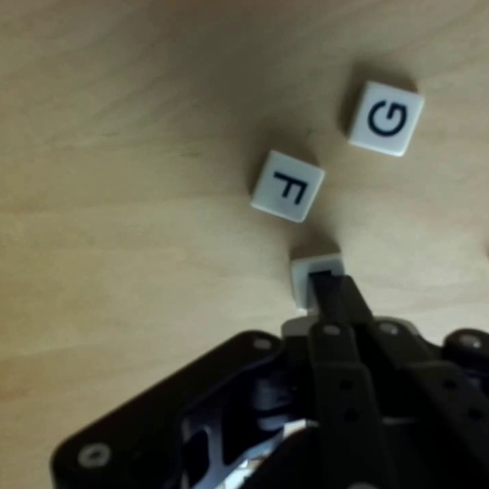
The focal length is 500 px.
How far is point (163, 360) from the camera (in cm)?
18.6
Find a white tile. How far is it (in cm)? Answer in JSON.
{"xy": [390, 106], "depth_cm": 14.7}
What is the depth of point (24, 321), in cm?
17.8
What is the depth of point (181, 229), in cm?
16.5
